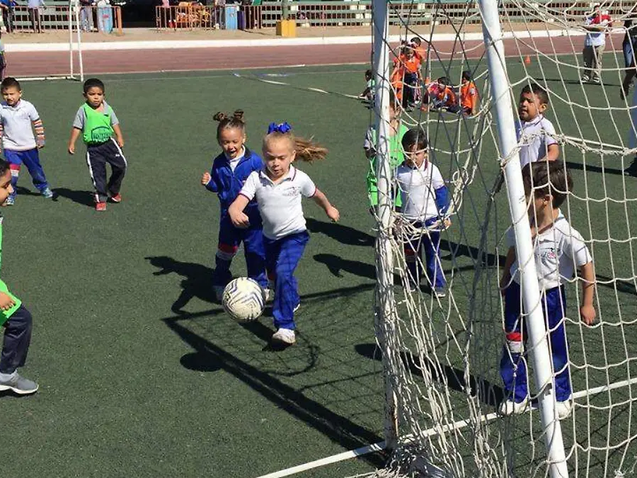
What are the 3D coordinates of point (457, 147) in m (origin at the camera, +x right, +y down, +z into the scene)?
(0.77, -0.50, 4.81)

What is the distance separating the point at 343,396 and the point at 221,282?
2.15 metres

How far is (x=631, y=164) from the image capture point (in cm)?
1193

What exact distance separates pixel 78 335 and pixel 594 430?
152 inches

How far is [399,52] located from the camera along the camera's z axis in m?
5.17

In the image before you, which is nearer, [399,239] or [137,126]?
[399,239]

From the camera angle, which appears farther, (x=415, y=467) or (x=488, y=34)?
(x=415, y=467)

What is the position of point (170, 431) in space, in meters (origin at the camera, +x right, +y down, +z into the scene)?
(-0.92, 1.20, 5.45)

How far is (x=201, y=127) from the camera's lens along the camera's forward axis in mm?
15534

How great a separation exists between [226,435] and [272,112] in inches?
481

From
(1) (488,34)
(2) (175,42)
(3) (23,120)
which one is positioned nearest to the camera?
(1) (488,34)

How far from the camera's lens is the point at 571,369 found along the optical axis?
20.0 feet

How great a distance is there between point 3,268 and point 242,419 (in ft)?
12.4

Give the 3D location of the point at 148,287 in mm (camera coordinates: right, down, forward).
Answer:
(-1519, 436, 7828)

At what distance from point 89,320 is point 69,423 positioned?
1.64 m

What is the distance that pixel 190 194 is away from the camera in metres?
10.9

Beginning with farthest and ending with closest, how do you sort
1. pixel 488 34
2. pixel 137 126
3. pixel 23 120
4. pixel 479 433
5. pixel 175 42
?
pixel 175 42 > pixel 137 126 > pixel 23 120 > pixel 479 433 > pixel 488 34

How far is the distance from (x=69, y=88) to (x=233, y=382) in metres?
15.7

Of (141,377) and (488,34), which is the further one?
(141,377)

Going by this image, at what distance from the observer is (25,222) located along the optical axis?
9838 mm

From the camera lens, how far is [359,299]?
24.6 feet

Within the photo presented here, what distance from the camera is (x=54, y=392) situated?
5.94m

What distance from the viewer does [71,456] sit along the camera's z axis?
519 centimetres
